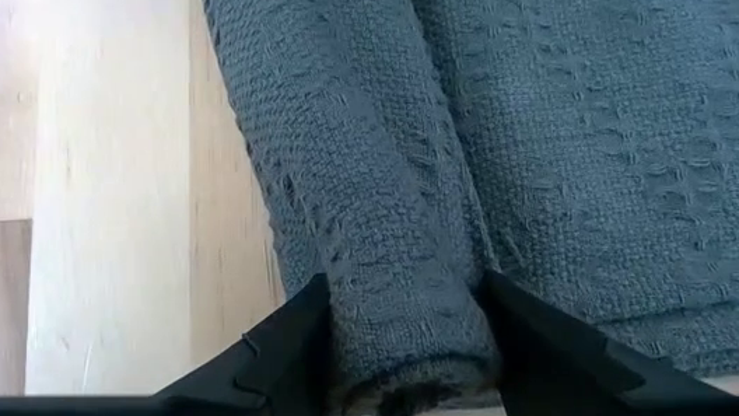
**Question:** How far away does the spot at [353, 229] sit from the point where this was shot? Answer in a sentence.
**Answer:** I'd say 0.094m.

**Question:** What's the depth to the towel @ [596, 137]? Answer in a sentence.
**Answer:** It's roughly 0.123m from the lens.

**Question:** is the camera less than 0.042m away from the spot at [366, 233]
**Answer:** no

**Question:** Determine whether the spot at [210, 388] is located at a distance greater than 0.08m from the camera.
**Answer:** no

**Question:** I want to know how far the spot at [547, 97] is from the camera. Tell me briefly.
**Answer:** 0.126m.

**Question:** From the camera's point of view, which is nearer: the spot at [692, 114] or the spot at [483, 357]? Answer in a sentence.
**Answer:** That's the spot at [483, 357].

